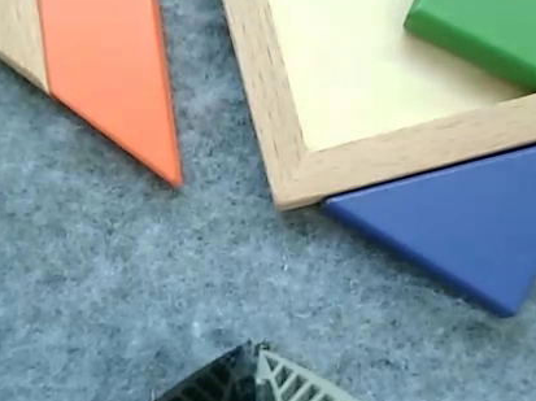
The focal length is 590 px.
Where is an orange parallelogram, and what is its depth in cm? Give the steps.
Location: (108, 73)
Edges: (48, 82), (166, 67)
Span in the image = sqrt((166 - 48)^2 + (82 - 67)^2) = 119 px
True span ≈ 2.6 cm
Distance = focal length * true span / span in the image = 590 * 2.6 / 119 = 12.9 cm
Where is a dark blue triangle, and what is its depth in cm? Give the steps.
Location: (483, 222)
Edges: (471, 163), (509, 314)
Span in the image = sqrt((509 - 471)^2 + (314 - 163)^2) = 156 px
True span ≈ 3.3 cm
Distance = focal length * true span / span in the image = 590 * 3.3 / 156 = 12.5 cm
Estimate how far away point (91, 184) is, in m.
0.14
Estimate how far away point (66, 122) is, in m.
0.14
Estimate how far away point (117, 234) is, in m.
0.13
